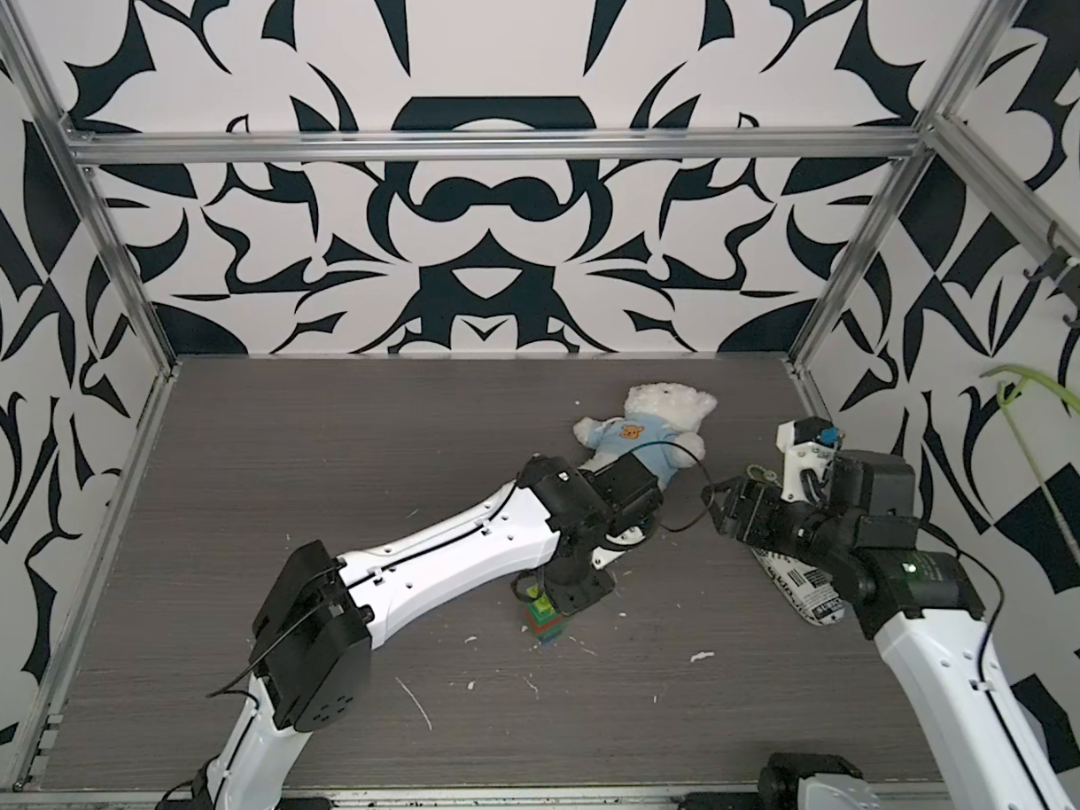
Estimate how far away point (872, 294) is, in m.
1.09
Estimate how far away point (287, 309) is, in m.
1.18
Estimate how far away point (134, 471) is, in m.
1.13
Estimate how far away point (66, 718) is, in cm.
84.3
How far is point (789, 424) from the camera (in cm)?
71.7
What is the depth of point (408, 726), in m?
0.83
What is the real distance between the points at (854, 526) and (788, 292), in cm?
70.5
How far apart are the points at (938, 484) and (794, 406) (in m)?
0.30
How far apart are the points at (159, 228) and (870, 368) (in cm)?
115.4
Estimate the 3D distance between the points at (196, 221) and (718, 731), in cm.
103.7
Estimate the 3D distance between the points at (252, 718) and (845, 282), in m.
1.10
